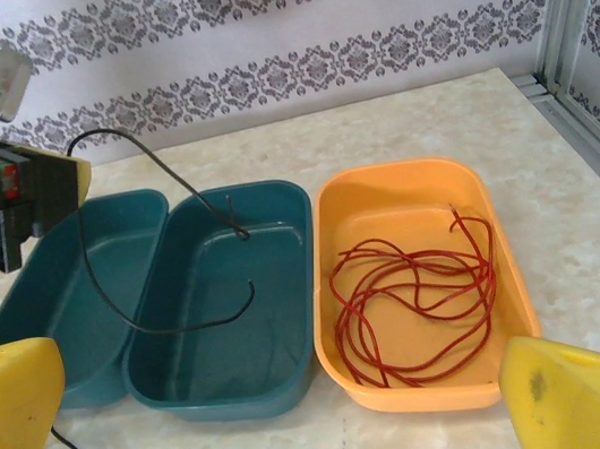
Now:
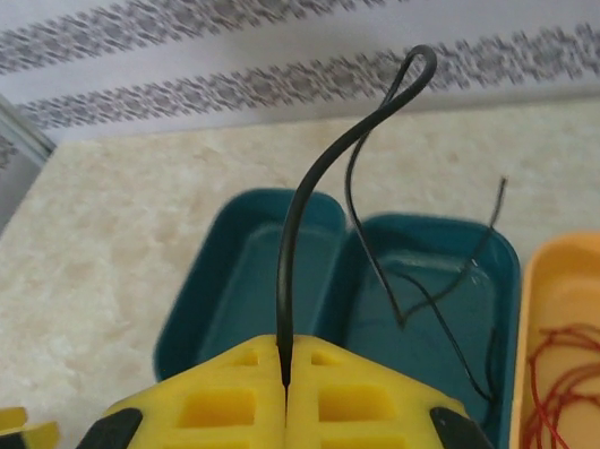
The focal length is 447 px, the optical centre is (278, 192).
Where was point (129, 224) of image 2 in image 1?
out of view
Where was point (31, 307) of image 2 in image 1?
out of view
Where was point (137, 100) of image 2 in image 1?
out of view
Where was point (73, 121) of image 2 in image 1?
out of view
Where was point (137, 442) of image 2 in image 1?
on the gripper
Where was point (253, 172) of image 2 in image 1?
hidden
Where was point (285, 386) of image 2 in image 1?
on the gripper
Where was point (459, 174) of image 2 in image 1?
[268, 167]
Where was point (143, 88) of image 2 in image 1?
out of view
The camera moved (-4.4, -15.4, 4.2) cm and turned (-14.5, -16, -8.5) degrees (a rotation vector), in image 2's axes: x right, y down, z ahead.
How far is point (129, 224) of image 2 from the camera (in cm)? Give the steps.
Match in image 1: out of view, so can't triangulate
Estimated depth: about 67.4 cm
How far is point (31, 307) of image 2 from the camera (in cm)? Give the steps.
Match in image 1: out of view, so can't triangulate
Estimated depth: about 64.3 cm
